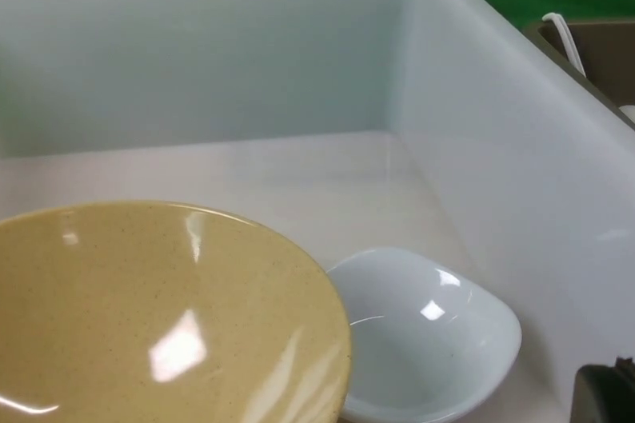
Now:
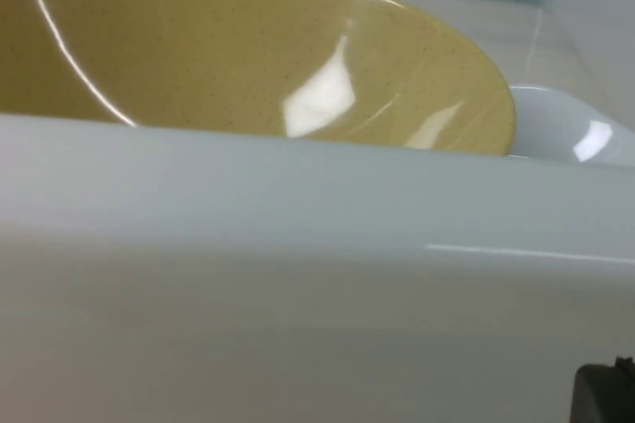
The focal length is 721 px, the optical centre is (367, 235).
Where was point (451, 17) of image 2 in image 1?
[309, 161]
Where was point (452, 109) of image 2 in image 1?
[305, 319]
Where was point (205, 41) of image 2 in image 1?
[73, 283]
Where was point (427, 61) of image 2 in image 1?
[279, 270]
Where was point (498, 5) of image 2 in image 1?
[351, 138]
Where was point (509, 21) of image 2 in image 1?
[362, 154]
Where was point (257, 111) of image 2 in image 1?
[133, 337]
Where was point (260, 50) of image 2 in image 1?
[126, 280]
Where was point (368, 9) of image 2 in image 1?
[219, 224]
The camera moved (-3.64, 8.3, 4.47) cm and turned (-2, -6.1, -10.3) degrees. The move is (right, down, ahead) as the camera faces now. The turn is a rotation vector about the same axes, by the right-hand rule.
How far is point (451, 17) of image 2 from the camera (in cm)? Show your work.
In image 1: (309, 161)
Lens distortion: small
With the camera's turn undone = (309, 161) rotated by (2, 6.1, 10.3) degrees = (402, 133)
Shift in y = 133 - 17 = 116 px
Pixels from centre = 133 - 235 = -102 px
Depth = (focal length * move down - pixels from centre * move ahead) / shift = (721 * 8.3 - (-102) * 4.47) / 116 = (5984.3 - (-455.94)) / 116 = 6440.24 / 116 = 55.5 cm
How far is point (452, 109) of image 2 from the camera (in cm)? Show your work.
In image 1: (305, 319)
Lens distortion: small
With the camera's turn undone = (305, 319) rotated by (2, 6.1, 10.3) degrees = (370, 288)
Shift in y = 288 - 109 = 179 px
Pixels from centre = 288 - 235 = 53 px
Depth = (focal length * move down - pixels from centre * move ahead) / shift = (721 * 8.3 - 53 * 4.47) / 179 = (5984.3 - 236.91) / 179 = 5747.39 / 179 = 32.1 cm
